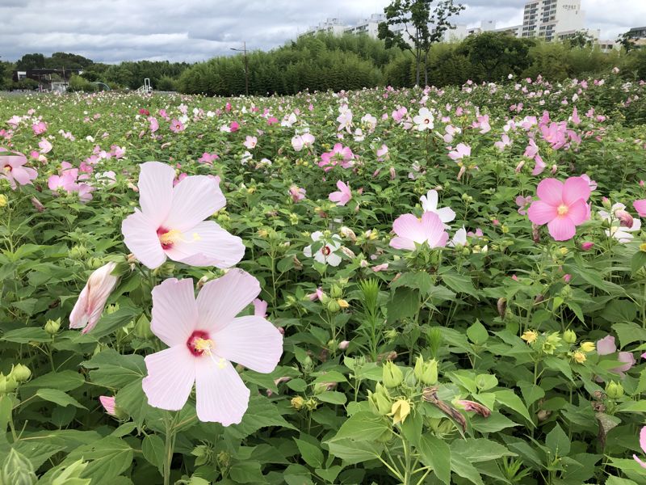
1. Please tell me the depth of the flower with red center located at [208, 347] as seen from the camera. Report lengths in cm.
The flower with red center located at [208, 347] sits about 76.2 cm away.
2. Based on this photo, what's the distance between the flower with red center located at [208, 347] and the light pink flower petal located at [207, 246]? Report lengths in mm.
About 125 mm.
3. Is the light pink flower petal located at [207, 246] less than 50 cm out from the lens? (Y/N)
N
